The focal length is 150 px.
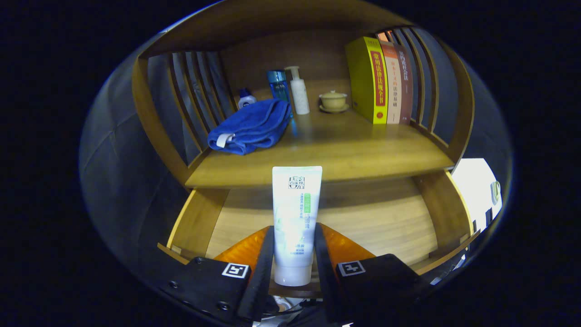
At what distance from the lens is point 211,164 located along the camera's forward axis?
29.6 cm

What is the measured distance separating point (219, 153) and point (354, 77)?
0.448 m

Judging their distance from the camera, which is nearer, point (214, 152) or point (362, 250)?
point (362, 250)

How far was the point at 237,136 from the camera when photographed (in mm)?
284

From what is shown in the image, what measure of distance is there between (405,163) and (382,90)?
0.671 feet

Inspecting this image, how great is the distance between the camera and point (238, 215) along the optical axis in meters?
0.326

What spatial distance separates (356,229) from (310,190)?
20.3cm

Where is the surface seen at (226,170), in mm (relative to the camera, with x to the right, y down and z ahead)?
(-131, 3, 265)

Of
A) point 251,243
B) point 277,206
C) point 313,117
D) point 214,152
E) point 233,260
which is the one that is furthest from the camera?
point 313,117

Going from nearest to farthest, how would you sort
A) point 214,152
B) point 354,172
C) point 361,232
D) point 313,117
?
point 354,172 → point 361,232 → point 214,152 → point 313,117

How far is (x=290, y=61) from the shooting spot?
1.128 ft

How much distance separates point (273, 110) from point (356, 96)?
10.34 inches

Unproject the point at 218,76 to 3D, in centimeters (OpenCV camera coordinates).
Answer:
(-24.8, -34.8, 34.0)

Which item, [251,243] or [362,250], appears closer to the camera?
[362,250]

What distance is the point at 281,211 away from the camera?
0.402 feet

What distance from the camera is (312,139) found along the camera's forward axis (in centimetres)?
30.0

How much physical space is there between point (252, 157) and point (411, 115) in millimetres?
416

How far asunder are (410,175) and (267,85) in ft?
1.580

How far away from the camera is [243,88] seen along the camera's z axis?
0.392 m

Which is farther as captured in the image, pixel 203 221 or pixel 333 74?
pixel 333 74

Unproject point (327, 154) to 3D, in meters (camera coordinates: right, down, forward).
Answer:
(0.057, -0.030, 0.250)

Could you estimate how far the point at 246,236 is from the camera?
280 millimetres

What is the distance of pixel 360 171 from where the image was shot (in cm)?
20.3
